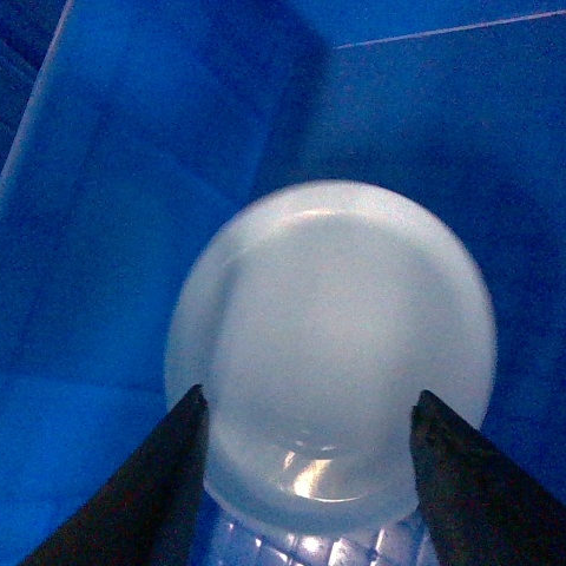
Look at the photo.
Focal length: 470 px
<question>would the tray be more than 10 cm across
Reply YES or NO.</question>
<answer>YES</answer>
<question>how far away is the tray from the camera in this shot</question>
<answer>28.1 cm</answer>
